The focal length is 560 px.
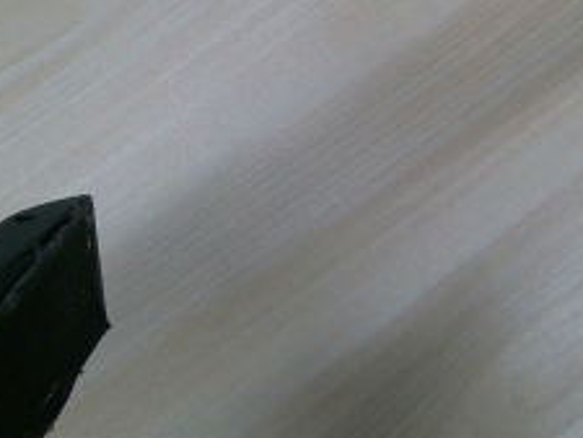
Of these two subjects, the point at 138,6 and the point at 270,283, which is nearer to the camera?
the point at 270,283

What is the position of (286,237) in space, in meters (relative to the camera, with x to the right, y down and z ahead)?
(-0.001, 0.005, 0.151)

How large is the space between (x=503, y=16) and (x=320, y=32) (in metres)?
0.055

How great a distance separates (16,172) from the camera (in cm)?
16.2

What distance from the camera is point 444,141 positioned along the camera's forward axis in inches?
6.02

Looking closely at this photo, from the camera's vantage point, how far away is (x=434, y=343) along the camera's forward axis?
0.467ft

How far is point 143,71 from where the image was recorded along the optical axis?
6.48 inches

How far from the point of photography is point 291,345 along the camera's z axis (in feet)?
0.478

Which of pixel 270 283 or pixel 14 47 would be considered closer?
pixel 270 283

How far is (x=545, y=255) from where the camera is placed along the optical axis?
0.144m

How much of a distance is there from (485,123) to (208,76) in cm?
8.0

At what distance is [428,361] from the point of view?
141 millimetres

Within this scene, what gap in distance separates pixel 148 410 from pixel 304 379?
40 millimetres

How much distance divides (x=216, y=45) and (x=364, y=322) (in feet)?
0.296

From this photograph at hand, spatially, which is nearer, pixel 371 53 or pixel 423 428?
pixel 423 428

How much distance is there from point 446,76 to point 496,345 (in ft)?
0.246

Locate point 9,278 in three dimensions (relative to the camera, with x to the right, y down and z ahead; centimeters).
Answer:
(-3.4, 0.7, 7.1)

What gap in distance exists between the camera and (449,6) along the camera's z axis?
0.161 meters

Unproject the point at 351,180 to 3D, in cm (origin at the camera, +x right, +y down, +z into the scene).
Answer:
(1.7, -1.1, 15.3)

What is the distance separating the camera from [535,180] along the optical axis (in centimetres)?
14.8

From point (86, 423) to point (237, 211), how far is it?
0.215 feet
